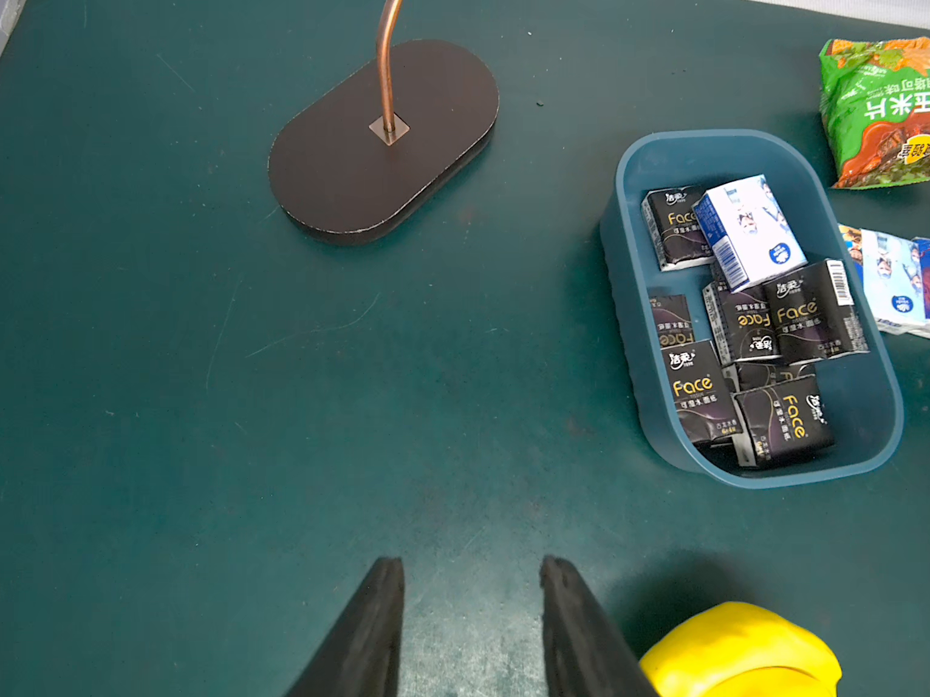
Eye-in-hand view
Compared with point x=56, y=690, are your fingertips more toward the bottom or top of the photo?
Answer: Top
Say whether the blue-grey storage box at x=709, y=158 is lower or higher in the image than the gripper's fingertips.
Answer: Higher
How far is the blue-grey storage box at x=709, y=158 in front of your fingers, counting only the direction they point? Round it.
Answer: 29 centimetres
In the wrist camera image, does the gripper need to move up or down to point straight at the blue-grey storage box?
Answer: Up
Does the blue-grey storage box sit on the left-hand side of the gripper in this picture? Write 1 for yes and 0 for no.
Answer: 0
